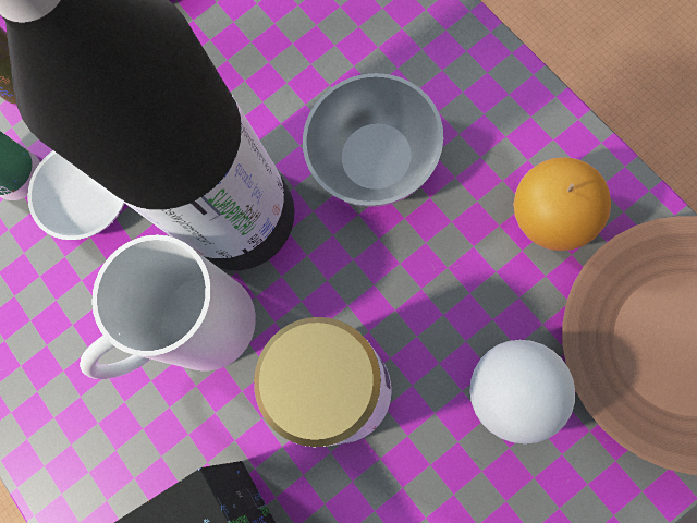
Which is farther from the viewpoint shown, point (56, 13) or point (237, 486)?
point (237, 486)

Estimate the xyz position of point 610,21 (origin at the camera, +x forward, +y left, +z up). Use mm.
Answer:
(1211, -445, 408)

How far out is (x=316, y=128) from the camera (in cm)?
53.0

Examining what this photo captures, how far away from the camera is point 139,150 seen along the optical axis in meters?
0.321

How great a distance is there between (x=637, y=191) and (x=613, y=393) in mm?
150

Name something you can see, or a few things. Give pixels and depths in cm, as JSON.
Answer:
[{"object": "bowl", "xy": [70, 201], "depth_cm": 56.8}, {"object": "ball", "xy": [522, 391], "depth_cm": 43.3}, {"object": "can", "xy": [321, 384], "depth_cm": 40.5}, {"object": "mug", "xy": [164, 307], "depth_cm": 53.8}]

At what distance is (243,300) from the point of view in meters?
0.504

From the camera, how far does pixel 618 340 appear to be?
494 mm

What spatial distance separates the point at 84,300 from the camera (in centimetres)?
55.2

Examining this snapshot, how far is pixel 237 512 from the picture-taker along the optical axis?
17.08 inches

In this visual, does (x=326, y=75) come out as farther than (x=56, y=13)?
Yes

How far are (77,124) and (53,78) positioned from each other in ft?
0.076

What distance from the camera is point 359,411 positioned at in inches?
15.72

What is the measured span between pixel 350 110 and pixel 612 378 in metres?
0.271

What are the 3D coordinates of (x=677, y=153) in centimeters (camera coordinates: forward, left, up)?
(114.5, -53.0, 17.4)

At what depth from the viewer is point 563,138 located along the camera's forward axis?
0.536 m

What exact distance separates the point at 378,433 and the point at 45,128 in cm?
30.4

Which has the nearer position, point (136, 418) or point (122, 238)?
point (136, 418)
